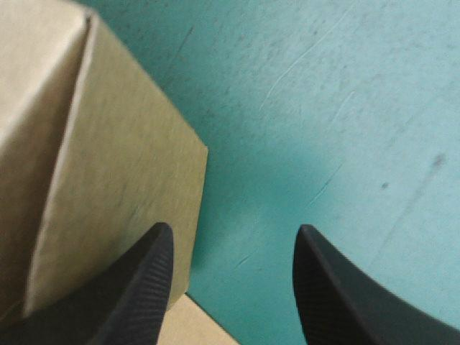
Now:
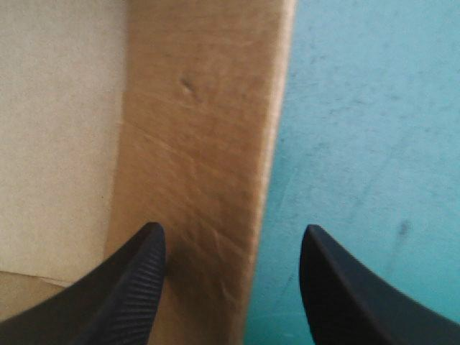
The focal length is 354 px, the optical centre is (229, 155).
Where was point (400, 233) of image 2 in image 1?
[435, 164]
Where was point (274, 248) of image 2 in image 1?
[320, 155]
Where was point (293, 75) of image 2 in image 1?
[365, 15]
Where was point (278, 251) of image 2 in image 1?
[323, 159]
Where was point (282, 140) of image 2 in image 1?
[346, 66]
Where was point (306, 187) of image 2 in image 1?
[358, 108]
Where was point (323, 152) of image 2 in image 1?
[379, 82]
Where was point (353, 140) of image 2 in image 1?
[407, 76]
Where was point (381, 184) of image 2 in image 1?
[424, 117]
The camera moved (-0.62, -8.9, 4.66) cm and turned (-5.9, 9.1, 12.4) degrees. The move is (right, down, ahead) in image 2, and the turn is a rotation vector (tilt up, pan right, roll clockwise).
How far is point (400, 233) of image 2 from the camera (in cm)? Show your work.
Match in image 1: (435, 164)
Lens distortion: small
Without the rotation = (435, 164) rotated by (5.9, -9.1, -12.4) degrees = (361, 93)
Parallax in y = 93 - 233 = -140 px
Pixels from centre = 93 - 155 = -62 px
Depth = (focal length * move down - pixels from centre * move ahead) / parallax = (354 * (-8.9) - (-62) * 4.66) / (-140) = (-3150.6 - (-288.92)) / (-140) = -2861.68 / (-140) = 20.4 cm
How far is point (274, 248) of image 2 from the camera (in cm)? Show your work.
Match in image 1: (320, 155)
Lens distortion: small
Without the rotation = (320, 155) rotated by (5.9, -9.1, -12.4) degrees = (257, 106)
Parallax in y = 106 - 248 = -142 px
Pixels from centre = 106 - 155 = -49 px
Depth = (focal length * move down - pixels from centre * move ahead) / parallax = (354 * (-8.9) - (-49) * 4.66) / (-142) = (-3150.6 - (-228.34)) / (-142) = -2922.26 / (-142) = 20.6 cm
